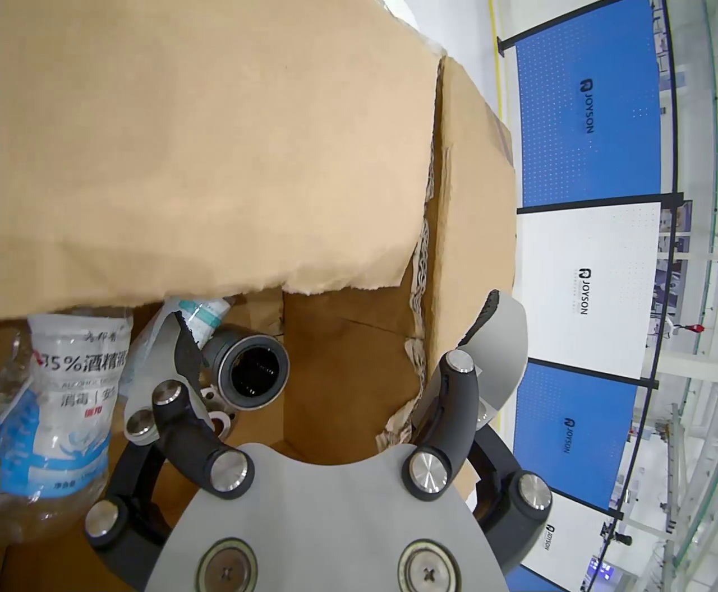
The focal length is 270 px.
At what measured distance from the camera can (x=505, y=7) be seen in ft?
6.67

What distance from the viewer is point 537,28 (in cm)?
191.8

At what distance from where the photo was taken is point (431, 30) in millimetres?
1486

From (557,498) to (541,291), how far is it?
243.1 centimetres

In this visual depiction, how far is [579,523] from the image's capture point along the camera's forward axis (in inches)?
103.54

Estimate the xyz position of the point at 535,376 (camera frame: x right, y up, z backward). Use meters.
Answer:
(1.943, -0.891, -2.615)

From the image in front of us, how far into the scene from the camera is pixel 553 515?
2831mm

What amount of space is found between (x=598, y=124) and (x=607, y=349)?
1823mm

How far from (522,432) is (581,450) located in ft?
1.81

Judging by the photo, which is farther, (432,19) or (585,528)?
(585,528)

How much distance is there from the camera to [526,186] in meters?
2.33

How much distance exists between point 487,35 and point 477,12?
0.19 m

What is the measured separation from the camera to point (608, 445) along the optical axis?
2261mm

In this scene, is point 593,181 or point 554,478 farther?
point 554,478

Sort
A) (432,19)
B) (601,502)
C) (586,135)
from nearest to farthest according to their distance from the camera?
(432,19) → (586,135) → (601,502)

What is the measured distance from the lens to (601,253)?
2035 mm

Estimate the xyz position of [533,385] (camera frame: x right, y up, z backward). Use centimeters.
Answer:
(194.9, -99.3, -264.4)
